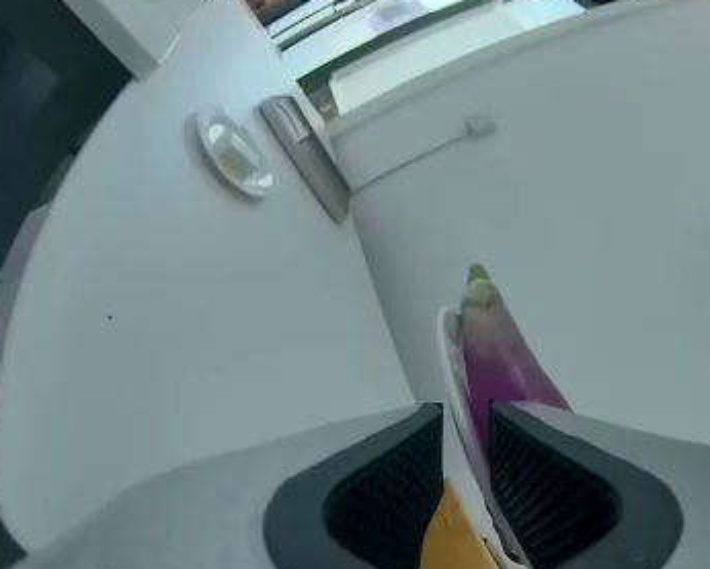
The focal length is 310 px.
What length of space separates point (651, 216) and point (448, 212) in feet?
2.09

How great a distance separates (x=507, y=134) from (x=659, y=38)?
3.067 ft

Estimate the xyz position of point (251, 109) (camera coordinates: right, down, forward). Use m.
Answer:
(-0.223, -0.337, 0.582)

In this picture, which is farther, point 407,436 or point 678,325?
point 678,325

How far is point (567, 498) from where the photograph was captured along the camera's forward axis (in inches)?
2.27

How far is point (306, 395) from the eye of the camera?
0.37 meters

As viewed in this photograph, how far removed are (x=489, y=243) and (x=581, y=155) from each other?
0.44m

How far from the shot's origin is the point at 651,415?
0.53m

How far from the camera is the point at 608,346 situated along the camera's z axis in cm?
62.5

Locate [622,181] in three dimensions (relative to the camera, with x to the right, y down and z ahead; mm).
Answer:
(794, -309, 673)

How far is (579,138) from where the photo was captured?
2.504 ft

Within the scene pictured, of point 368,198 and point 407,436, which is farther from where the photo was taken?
point 368,198

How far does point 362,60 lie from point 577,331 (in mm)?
2186

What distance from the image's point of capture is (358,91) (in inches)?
71.38

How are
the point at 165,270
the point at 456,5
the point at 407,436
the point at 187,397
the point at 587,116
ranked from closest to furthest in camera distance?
the point at 407,436
the point at 187,397
the point at 165,270
the point at 587,116
the point at 456,5

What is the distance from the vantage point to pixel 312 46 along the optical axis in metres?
2.28

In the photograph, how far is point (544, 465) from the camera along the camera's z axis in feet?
0.22

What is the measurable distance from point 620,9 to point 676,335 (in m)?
1.48

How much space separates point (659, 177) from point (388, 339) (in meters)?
0.95

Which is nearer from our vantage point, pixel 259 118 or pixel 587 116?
pixel 259 118

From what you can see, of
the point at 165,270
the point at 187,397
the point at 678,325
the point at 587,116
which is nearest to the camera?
the point at 187,397

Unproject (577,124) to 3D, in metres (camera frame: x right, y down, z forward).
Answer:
(0.722, -0.546, 0.775)

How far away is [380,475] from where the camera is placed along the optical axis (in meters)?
0.08
